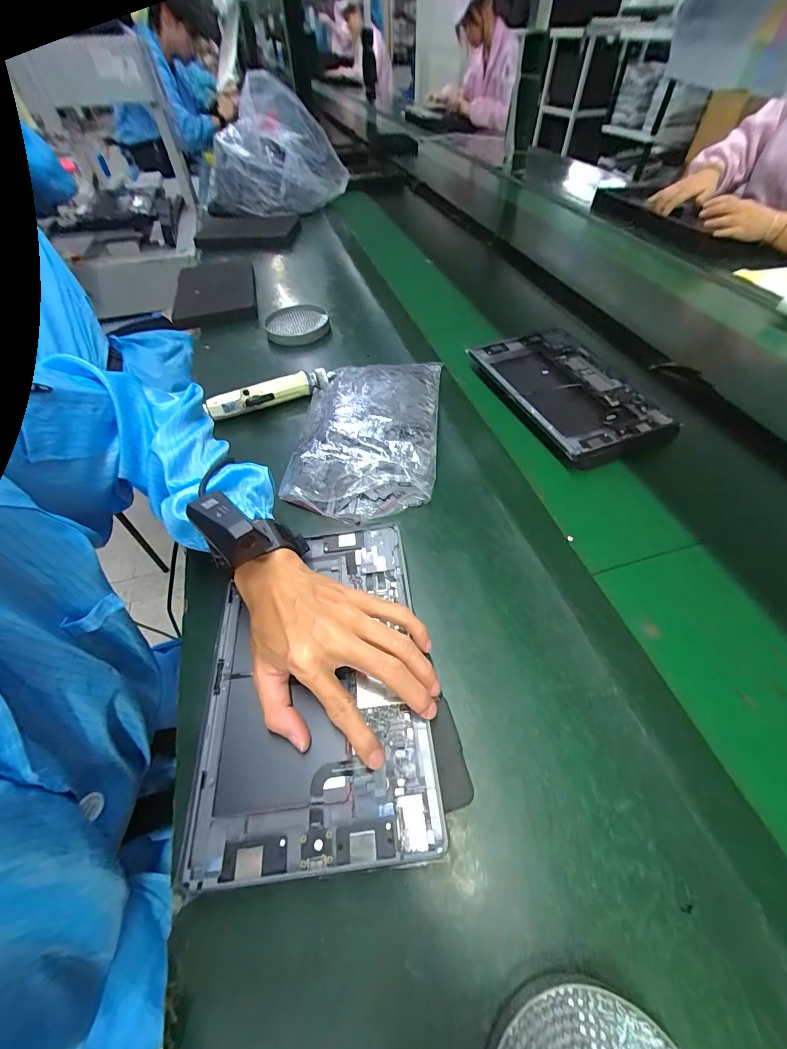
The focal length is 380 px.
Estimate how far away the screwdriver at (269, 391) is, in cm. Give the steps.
Edge pixels: (206, 411), (334, 375)
Actual size across the line of sight ≈ 18.5 cm
Size in pixels = sqrt((334 - 206)^2 + (411 - 375)^2) = 133 px
Distance = focal length * actual size / size in pixels = 380 * 18.5 / 133 = 52.9 cm
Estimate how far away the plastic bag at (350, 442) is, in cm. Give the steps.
Edge pixels: (283, 474), (436, 473)
Actual size across the line of sight ≈ 19.4 cm
Size in pixels = sqrt((436 - 283)^2 + (474 - 473)^2) = 153 px
Distance = focal length * actual size / size in pixels = 380 * 19.4 / 153 = 48.2 cm
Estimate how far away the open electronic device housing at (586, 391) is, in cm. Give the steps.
Edge pixels: (467, 350), (677, 432)
Actual size across the line of sight ≈ 32.0 cm
Size in pixels = sqrt((677 - 467)^2 + (432 - 350)^2) = 225 px
Distance = focal length * actual size / size in pixels = 380 * 32.0 / 225 = 54.0 cm
